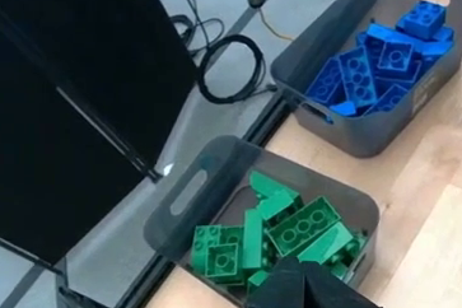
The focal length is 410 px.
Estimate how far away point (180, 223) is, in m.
0.442
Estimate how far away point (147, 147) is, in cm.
164.9
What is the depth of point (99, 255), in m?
1.603
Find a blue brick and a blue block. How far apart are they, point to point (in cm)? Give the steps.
Blue brick: pixel (330, 78), depth ≈ 48.0 cm
Blue block: pixel (355, 68), depth ≈ 46.0 cm
Offset in the image plane ≈ 2.6 cm
Depth offset = 48.0 - 46.0 = 2.0 cm
Distance = √(offset in the image plane² + depth offset²) = √(2.6² + 2.0²) = 3.3 cm
